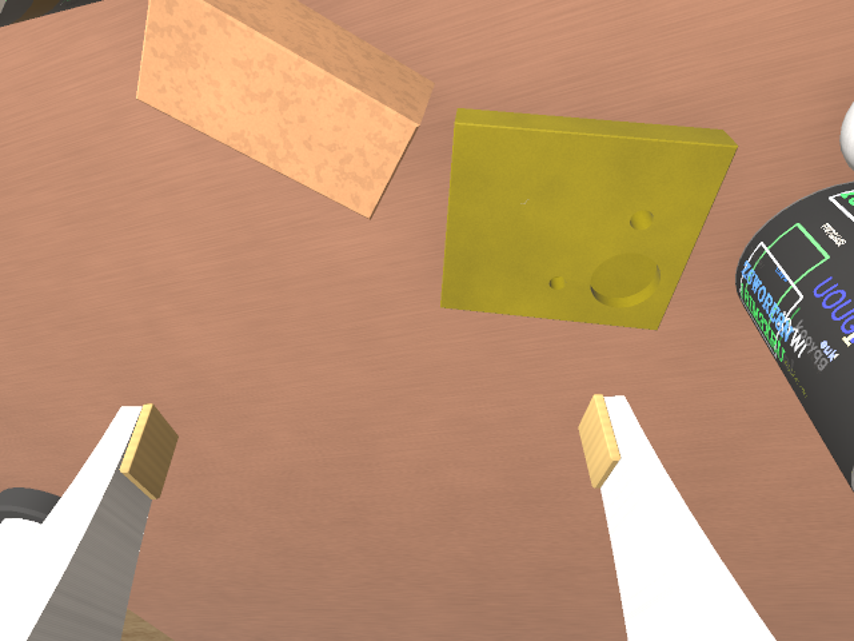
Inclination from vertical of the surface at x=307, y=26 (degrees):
0
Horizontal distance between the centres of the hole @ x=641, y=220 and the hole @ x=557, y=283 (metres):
0.04
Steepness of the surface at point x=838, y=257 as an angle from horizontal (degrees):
90
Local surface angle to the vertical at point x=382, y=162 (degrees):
90
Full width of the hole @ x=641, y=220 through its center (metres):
0.01
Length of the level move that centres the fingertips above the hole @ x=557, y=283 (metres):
0.07
